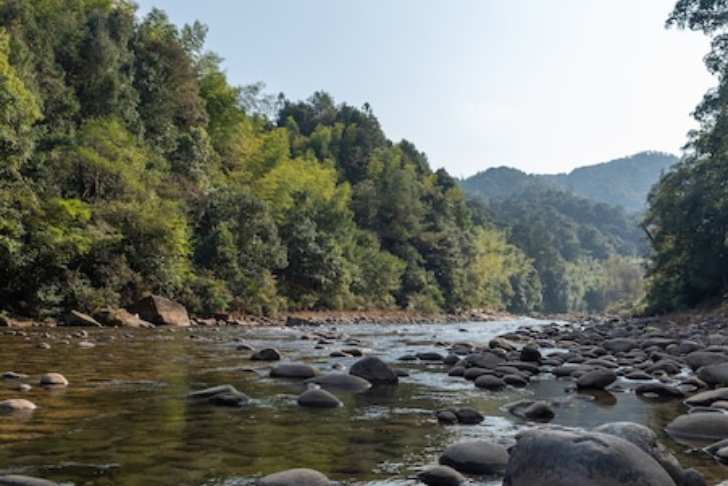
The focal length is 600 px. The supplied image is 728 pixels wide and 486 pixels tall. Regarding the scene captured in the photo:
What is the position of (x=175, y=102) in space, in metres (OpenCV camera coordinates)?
(-14.17, -10.47, 44.94)

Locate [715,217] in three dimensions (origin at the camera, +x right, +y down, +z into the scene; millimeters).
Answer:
(15838, -1106, 28815)

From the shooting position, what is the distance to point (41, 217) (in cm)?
1981

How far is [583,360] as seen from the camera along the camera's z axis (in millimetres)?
11394

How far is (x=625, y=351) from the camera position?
550 inches

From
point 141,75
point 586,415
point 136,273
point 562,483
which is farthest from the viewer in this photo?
point 141,75

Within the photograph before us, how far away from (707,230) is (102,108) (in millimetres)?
34028

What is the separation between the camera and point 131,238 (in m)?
24.0

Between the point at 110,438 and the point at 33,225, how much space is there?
17427 millimetres

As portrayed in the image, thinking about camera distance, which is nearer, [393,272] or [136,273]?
[136,273]

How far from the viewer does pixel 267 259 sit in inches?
1347

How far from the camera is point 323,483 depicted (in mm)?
3583

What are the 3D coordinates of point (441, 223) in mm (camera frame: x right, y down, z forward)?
(9362, -2285, 75523)

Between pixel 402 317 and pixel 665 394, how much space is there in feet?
138

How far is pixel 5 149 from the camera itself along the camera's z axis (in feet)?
58.8

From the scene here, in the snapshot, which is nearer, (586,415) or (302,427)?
(302,427)

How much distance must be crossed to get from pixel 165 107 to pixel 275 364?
122 feet

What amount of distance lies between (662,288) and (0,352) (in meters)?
36.7

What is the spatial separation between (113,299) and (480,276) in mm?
63594

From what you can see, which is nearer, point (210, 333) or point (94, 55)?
point (210, 333)

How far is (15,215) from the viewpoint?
60.1ft

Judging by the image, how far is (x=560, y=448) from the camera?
133 inches

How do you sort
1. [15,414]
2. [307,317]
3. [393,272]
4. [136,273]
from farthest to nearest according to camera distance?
[393,272]
[307,317]
[136,273]
[15,414]
